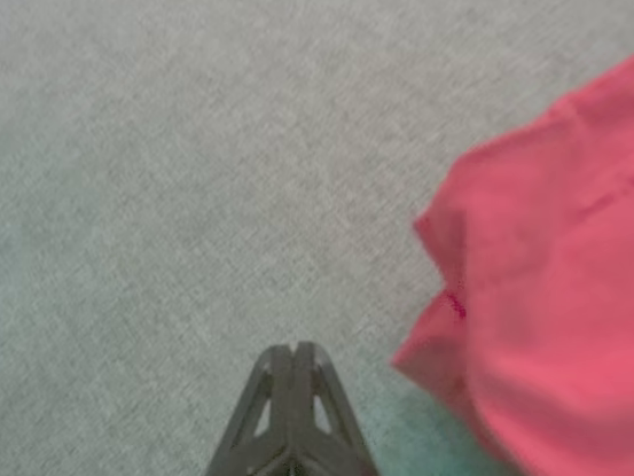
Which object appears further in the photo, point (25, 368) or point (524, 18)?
point (524, 18)

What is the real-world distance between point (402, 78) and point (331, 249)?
0.07m

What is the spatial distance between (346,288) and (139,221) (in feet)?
0.25

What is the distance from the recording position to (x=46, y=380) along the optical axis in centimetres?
15.8

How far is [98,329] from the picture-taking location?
16.3cm

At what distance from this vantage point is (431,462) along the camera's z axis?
0.12 meters

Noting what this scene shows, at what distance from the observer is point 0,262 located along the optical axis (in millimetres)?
191

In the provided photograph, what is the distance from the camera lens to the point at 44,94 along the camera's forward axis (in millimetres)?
236

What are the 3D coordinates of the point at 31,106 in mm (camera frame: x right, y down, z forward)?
(-117, -54, 234)

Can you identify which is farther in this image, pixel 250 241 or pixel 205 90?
pixel 205 90

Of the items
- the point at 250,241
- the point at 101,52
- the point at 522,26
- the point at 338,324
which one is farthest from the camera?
the point at 101,52

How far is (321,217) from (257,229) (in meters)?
0.02

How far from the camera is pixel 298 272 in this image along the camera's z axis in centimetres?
15.6

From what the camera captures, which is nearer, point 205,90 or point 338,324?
point 338,324

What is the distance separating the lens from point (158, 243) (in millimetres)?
175

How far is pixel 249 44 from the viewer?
0.22 meters

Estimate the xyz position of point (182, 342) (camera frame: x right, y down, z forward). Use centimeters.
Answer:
(-3.7, 2.9, 15.3)

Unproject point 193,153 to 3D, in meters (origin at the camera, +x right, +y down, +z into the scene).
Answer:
(-0.042, -0.028, 0.194)

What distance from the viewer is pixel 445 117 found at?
17.8 centimetres

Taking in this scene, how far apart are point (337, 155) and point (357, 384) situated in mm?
75

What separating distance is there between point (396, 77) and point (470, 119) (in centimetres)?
3.2

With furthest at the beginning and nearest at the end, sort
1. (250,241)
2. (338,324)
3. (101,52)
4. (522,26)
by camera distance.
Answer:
(101,52) → (522,26) → (250,241) → (338,324)
